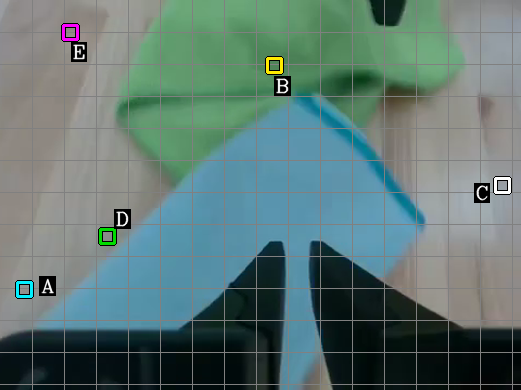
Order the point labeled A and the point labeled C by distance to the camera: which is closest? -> the point labeled A
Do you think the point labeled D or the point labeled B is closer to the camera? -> the point labeled D
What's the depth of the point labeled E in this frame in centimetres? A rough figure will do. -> around 20 cm
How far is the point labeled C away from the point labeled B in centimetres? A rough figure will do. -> around 19 cm
